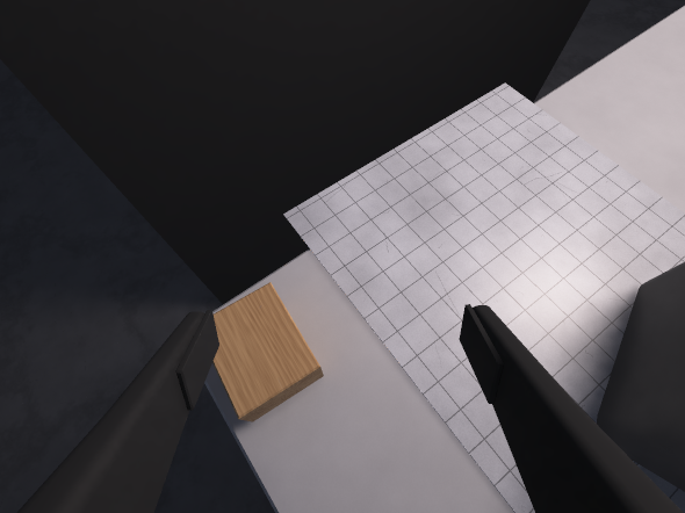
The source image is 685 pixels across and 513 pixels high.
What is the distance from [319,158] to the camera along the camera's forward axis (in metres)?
0.701

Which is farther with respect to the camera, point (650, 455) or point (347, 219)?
point (347, 219)

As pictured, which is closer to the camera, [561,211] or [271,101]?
[561,211]

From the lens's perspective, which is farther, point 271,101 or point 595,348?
point 271,101

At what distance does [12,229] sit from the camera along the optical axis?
3.293 feet

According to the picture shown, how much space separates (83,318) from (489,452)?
0.987 m

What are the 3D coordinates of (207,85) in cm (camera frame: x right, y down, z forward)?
(-16.6, -21.0, 44.9)

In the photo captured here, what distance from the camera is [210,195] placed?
0.593m

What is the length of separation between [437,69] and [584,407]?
67.9 centimetres

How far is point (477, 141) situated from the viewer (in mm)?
317

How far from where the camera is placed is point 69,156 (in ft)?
3.669

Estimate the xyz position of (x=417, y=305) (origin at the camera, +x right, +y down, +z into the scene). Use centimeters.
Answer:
(5.1, 3.3, 25.2)

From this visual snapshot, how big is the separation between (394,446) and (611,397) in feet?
0.426

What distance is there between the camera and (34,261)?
37.77 inches

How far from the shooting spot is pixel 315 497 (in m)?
0.204

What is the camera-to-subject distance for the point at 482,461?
21.1cm

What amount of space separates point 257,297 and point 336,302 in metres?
0.059
